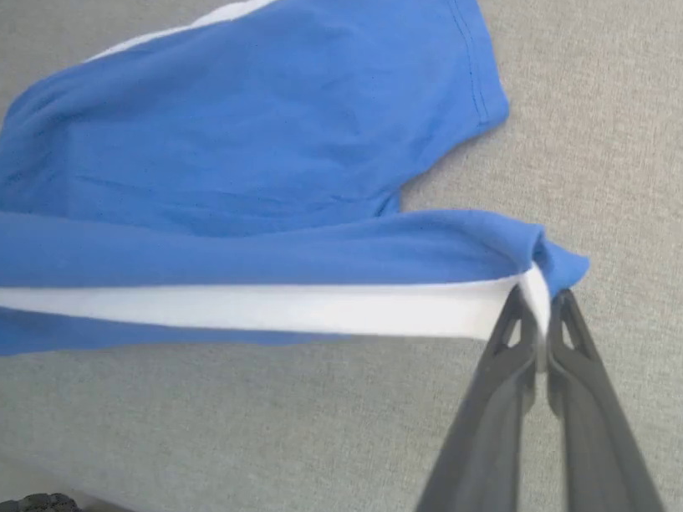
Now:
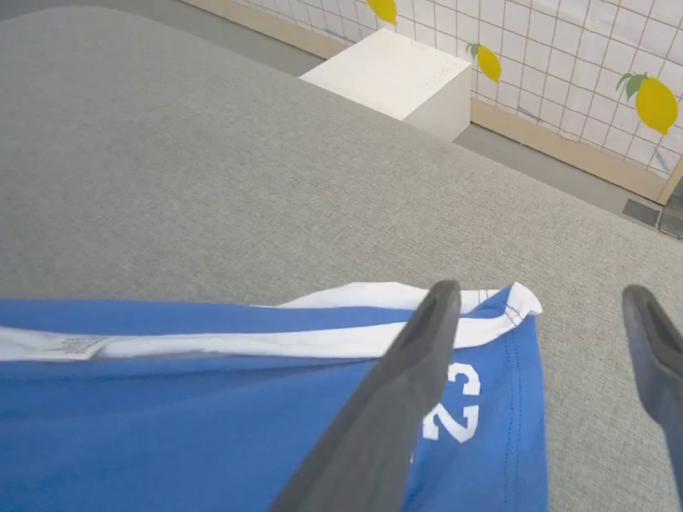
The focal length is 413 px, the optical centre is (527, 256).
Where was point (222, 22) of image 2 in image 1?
out of view
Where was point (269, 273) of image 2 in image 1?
out of view
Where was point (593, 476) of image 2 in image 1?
[546, 70]
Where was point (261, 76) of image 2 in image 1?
out of view
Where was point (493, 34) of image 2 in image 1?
out of view
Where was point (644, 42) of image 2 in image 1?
out of view
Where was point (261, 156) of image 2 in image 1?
out of view
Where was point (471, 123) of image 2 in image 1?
out of view
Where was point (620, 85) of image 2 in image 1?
out of view
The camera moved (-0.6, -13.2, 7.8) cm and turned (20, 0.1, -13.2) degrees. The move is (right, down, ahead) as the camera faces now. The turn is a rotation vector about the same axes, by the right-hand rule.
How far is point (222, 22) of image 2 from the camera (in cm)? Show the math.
Match in image 1: out of view, so can't triangulate
Depth by eye ≈ 105.5 cm
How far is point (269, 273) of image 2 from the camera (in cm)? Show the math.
Match in image 1: out of view, so can't triangulate
Depth by eye ≈ 25.2 cm
